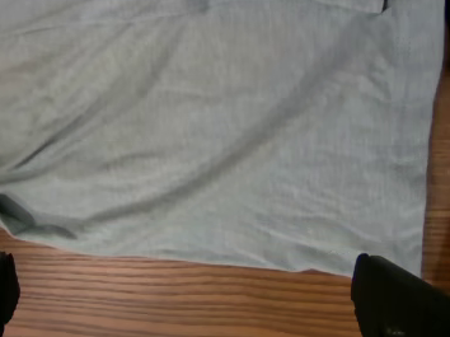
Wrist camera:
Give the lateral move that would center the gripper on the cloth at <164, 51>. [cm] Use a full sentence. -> The left/right gap between the gripper fingers and the cloth at <164, 51> measures 1.4 centimeters left.
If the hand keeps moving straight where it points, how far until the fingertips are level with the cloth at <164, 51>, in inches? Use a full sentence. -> The gripper's remaining advance to be level with the cloth at <164, 51> is 7.7 inches.
